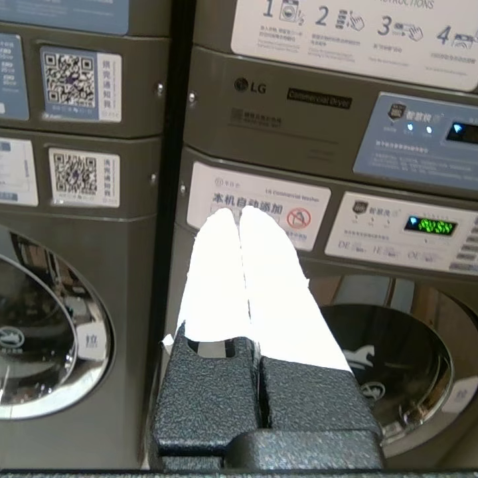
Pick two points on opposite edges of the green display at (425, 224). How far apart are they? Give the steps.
Real size ~ 6.7 cm
Edge pixels: (407, 222), (454, 229)
Apparent size = sqrt((454 - 407)**2 + (229 - 222)**2) = 48 px
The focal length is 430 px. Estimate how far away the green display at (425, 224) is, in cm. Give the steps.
Distance = focal length * real size / apparent size = 430 * 6.7 / 48 = 60.0 cm
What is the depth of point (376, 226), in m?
0.606
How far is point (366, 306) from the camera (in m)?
0.710
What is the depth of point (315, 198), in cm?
59.1
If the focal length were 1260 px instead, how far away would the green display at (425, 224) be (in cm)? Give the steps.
Distance = focal length * real size / apparent size = 1260 * 6.7 / 48 = 175.9 cm
